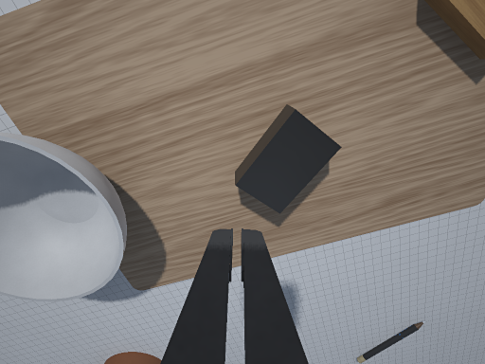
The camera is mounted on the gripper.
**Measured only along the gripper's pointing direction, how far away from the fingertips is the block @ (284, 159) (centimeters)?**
Approximately 9.1 centimetres.

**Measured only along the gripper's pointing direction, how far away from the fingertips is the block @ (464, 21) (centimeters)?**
Approximately 11.4 centimetres.

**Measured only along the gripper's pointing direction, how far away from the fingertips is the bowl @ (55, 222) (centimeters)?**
Approximately 10.4 centimetres.

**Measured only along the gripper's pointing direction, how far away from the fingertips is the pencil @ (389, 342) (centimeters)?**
Approximately 10.5 centimetres.

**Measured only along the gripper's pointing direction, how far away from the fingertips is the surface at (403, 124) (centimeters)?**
Approximately 12.3 centimetres.

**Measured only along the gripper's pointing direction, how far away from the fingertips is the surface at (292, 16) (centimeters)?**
Approximately 12.4 centimetres.

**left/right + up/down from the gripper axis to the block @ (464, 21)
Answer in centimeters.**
About 15.0 centimetres to the right and 8.1 centimetres up.

